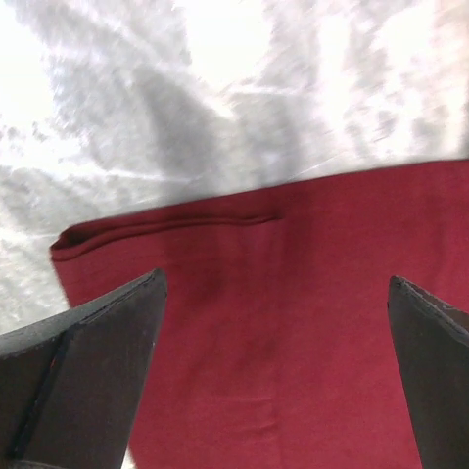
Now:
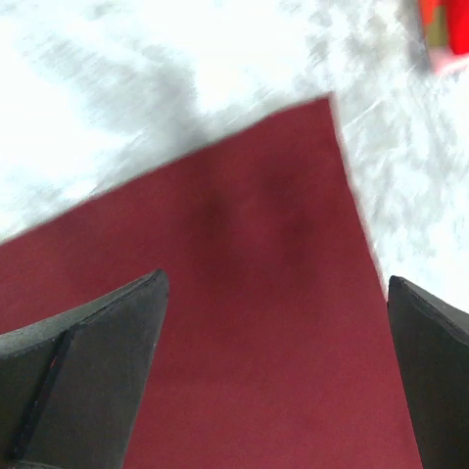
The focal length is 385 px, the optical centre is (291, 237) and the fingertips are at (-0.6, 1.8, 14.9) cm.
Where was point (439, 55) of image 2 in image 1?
out of view
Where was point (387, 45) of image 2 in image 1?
[447, 132]
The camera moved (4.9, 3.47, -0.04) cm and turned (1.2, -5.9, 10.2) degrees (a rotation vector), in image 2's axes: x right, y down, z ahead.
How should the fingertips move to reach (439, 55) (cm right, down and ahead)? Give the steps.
In image 1: out of view, so can't triangulate
Depth by eye ≈ 21.3 cm
Right of the camera ≈ 8.3 cm
Down from the camera ≈ -10.2 cm
Offset = (right, down, depth) - fingertips = (8.3, -10.2, 21.3) - (-0.6, 1.8, 14.9) = (8.9, -12.0, 6.4) cm
Would closing now pinch that exact spot? no
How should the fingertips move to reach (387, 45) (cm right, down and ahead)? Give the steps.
In image 1: (447, 132)
Lens distortion: small
Without the rotation = (447, 132) rotated by (-1.2, 5.9, -10.2) degrees = (472, 105)
Disparity in x = 472 - 387 = 85 px
Pixels from centre = 472 - 291 = 181 px
Depth = (focal length · move right - pixels from centre · move ahead) / disparity = (385 · 4.9 - 181 · (-0.04)) / 85 = (1886.5 - (-7.24)) / 85 = 1893.74 / 85 = 22.3 cm
Right of the camera = (x - centre x) · depth / focal length = (387 - 291) · 22.3 / 385 = 5.6 cm
Down from the camera = (y - centre y) · depth / focal length = (45 - 237) · 22.3 / 385 = -11.1 cm
Offset = (right, down, depth) - fingertips = (5.6, -11.1, 22.3) - (-0.6, 1.8, 14.9) = (6.2, -12.9, 7.4) cm
Would closing now pinch that exact spot? no
